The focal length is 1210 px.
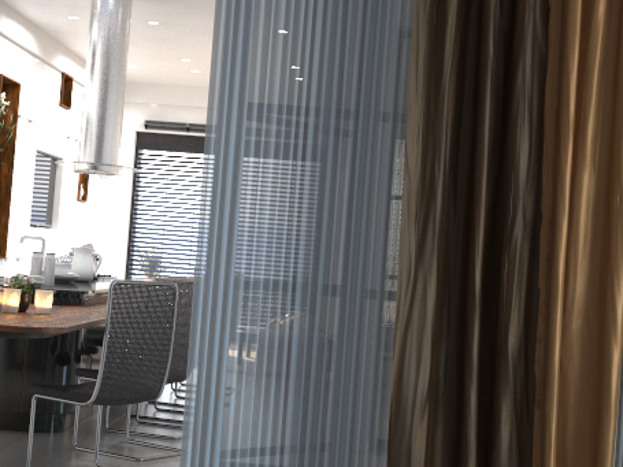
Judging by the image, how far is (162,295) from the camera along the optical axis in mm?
6072

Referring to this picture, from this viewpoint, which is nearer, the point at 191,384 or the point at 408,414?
the point at 408,414

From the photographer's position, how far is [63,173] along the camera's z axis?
46.7ft

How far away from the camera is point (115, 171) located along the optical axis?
10.2 metres

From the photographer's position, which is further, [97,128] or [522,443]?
[97,128]

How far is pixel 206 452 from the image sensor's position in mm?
3224

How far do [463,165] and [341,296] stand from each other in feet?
1.56

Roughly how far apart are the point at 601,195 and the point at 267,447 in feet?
3.61

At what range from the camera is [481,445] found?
3.16 m

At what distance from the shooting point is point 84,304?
7480 mm

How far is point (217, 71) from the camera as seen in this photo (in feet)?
10.7

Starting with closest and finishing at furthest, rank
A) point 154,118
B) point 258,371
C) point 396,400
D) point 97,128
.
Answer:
point 396,400 < point 258,371 < point 97,128 < point 154,118

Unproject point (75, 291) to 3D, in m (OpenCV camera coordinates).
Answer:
(-1.42, 0.35, 7.37)

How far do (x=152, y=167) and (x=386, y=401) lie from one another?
13598 mm

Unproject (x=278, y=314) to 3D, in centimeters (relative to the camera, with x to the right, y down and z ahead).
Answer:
(-9, 21, 323)

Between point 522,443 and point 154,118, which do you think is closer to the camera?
point 522,443

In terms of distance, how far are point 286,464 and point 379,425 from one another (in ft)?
0.88

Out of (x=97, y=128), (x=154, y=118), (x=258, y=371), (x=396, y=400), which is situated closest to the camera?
(x=396, y=400)

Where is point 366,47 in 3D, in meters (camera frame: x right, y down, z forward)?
(0.15, -0.50, 3.24)

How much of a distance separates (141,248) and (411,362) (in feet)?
45.0

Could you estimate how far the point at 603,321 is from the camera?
123 inches

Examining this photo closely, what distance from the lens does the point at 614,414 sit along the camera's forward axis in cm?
308

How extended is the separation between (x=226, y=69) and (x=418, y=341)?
89cm
